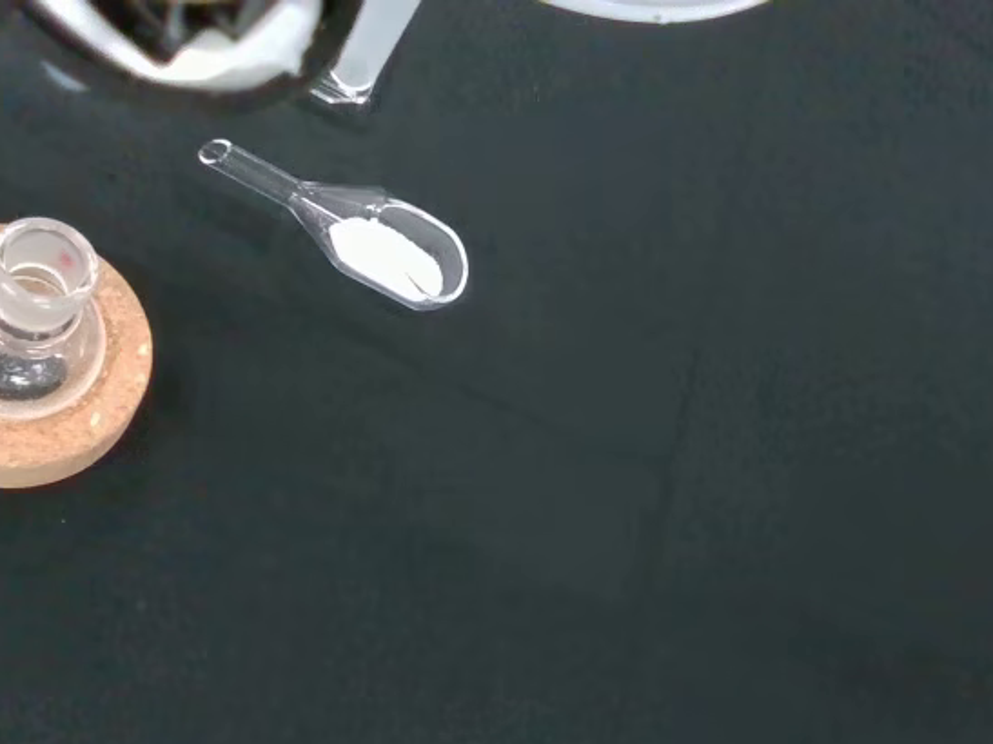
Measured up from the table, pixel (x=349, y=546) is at 0.000 meters.
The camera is 0.385 meters above the table.
